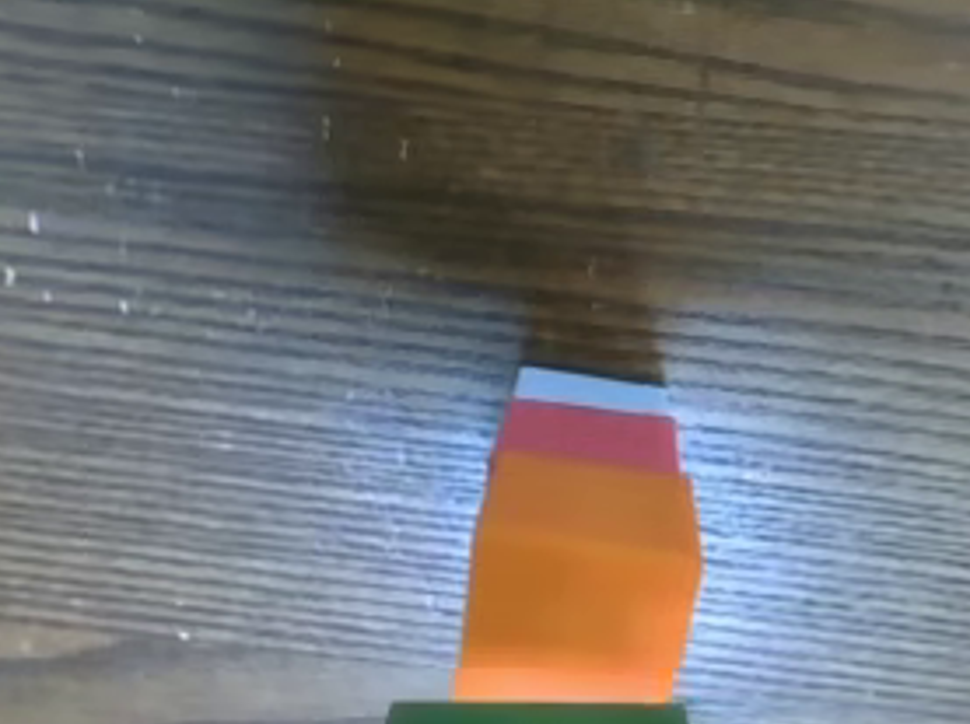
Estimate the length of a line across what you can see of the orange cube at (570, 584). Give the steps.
Physical size ≈ 2.6 cm
Edge pixels: (473, 572), (692, 600)
Apparent size = √((692 − 473)² + (600 − 572)²) = 221 px
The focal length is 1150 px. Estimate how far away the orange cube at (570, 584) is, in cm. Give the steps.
Distance from the camera = focal length × physical size ÷ apparent size = 1150 × 2.6 ÷ 221 = 13.5 cm
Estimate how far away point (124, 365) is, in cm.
20.5
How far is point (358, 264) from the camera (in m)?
0.20
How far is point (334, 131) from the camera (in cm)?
18.6
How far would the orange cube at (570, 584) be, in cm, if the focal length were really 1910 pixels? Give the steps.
Distance from the camera = focal length × physical size ÷ apparent size = 1910 × 2.6 ÷ 221 = 22.5 cm
